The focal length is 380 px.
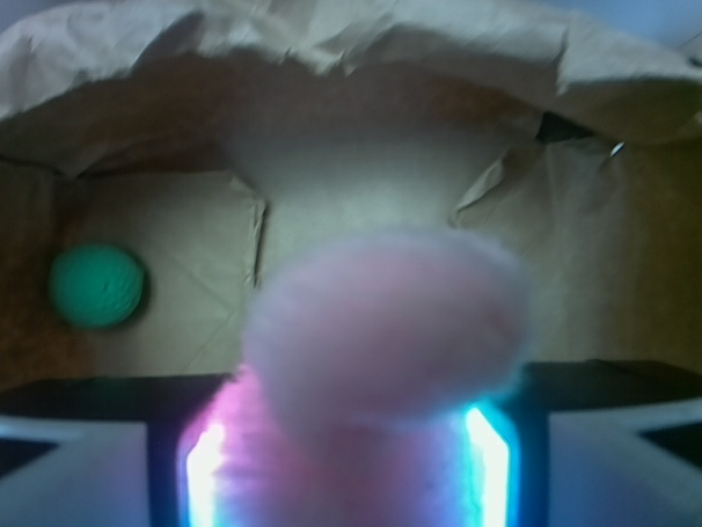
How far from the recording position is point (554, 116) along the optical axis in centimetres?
17.7

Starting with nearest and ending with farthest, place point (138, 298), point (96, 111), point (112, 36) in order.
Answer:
1. point (112, 36)
2. point (96, 111)
3. point (138, 298)

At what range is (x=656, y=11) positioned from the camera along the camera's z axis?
0.649 feet

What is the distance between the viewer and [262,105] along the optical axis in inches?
6.79

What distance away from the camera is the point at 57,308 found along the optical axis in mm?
157

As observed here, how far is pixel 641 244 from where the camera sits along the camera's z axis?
162mm

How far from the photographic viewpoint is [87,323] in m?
0.160

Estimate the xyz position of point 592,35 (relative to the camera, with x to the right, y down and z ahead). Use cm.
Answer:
(5.2, -4.9, 7.9)

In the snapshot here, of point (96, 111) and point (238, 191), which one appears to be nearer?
point (96, 111)

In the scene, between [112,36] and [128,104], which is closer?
[112,36]

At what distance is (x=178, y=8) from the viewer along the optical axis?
0.262 ft

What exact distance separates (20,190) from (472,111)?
20.4 centimetres

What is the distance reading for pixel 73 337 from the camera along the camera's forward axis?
0.595ft

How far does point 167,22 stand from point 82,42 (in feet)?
0.078

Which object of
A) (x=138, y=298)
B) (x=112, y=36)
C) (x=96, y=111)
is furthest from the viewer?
(x=138, y=298)

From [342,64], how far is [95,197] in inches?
6.12

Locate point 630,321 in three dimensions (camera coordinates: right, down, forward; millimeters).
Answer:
(128, 26, 172)

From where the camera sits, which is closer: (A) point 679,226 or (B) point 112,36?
(B) point 112,36

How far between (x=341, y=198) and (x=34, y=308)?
15.3cm

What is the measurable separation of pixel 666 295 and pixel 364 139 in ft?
0.486

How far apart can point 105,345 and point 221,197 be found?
0.098 metres

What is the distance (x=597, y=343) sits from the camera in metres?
0.190

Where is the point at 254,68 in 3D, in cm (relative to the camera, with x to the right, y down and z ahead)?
(-3.8, -7.8, 14.9)
